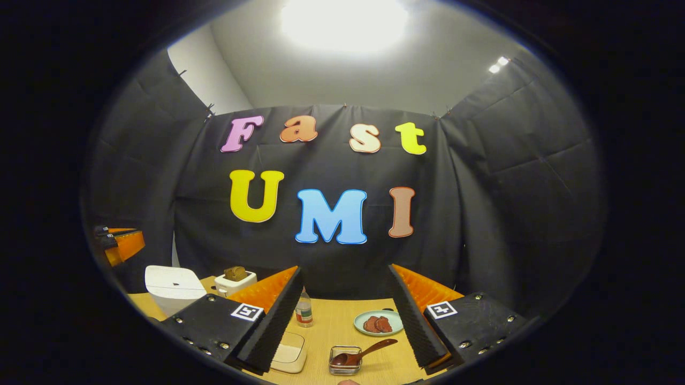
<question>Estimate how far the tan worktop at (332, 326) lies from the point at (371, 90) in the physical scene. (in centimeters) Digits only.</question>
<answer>259.4</answer>
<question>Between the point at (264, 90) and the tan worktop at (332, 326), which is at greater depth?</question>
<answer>point at (264, 90)</answer>
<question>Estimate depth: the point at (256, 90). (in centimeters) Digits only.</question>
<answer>195.6</answer>
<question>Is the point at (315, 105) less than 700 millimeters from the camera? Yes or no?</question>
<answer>No.</answer>
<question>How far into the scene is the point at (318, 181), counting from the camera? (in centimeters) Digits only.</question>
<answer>88.4</answer>
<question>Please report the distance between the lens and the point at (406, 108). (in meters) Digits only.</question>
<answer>2.067</answer>
